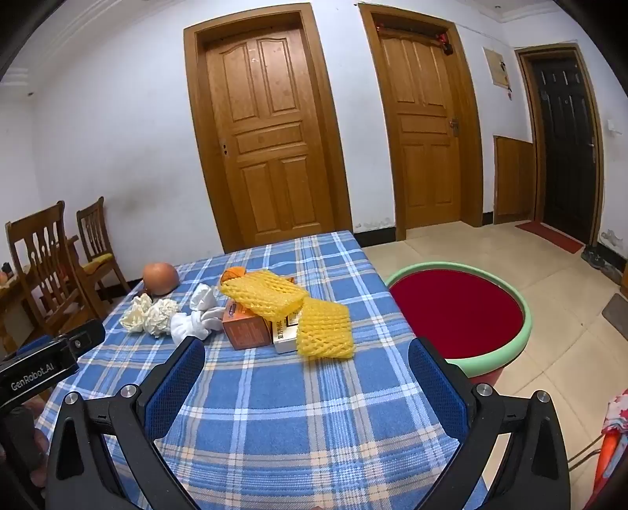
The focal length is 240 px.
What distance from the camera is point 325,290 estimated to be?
34.5 centimetres

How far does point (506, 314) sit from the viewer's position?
0.929 feet

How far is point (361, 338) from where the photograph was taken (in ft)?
0.816

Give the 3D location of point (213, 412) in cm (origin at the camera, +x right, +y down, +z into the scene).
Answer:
(-9.0, 13.5, 18.6)

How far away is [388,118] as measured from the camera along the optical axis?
142.5 centimetres

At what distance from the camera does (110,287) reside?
1.719 meters

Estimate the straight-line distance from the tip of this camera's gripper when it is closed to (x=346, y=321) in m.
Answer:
0.137

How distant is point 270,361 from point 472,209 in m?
2.345

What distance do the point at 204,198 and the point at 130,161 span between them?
0.707 metres

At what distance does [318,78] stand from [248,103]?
1.851ft

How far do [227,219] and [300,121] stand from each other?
92.4cm

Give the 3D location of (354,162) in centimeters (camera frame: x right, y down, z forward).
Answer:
(31.4, -73.6, 154.3)

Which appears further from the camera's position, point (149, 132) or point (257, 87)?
point (257, 87)

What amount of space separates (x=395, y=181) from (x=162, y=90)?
185.2 cm

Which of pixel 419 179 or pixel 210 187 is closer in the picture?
pixel 210 187

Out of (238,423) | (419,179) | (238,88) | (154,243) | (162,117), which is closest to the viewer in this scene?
(238,423)

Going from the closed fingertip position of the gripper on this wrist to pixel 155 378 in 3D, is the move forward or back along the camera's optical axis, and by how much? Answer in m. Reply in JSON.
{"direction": "back", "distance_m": 0.059}

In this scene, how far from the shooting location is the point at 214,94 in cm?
139.8

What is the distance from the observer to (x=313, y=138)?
1.638 meters

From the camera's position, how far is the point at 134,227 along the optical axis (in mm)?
1540

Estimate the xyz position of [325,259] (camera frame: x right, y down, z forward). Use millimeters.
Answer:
(30, -17, 434)

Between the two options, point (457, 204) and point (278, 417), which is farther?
point (457, 204)

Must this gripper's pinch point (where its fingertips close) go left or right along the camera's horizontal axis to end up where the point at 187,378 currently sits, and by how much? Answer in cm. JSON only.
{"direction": "left", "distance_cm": 5.3}

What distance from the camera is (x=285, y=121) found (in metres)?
1.564

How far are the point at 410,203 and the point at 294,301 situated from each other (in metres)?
1.981

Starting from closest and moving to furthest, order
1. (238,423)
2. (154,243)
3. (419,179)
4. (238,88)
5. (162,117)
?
(238,423) → (162,117) → (238,88) → (154,243) → (419,179)

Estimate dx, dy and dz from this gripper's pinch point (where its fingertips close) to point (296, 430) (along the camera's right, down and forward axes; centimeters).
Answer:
(-1.1, 9.4, 3.6)
